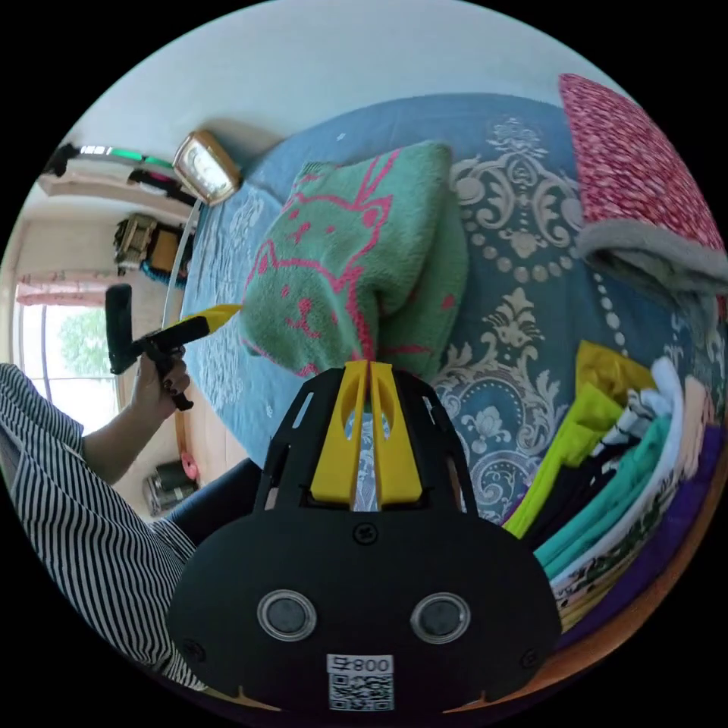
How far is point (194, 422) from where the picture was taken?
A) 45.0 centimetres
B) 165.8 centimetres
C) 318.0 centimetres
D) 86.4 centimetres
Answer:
C
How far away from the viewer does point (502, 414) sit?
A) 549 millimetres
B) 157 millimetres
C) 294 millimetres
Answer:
C
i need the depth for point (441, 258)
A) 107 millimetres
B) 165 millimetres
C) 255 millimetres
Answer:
C
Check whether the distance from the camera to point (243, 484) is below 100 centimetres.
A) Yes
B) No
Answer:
A
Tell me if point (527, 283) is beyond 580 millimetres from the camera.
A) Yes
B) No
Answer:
B
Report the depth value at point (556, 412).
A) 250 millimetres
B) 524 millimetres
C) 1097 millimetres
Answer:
A
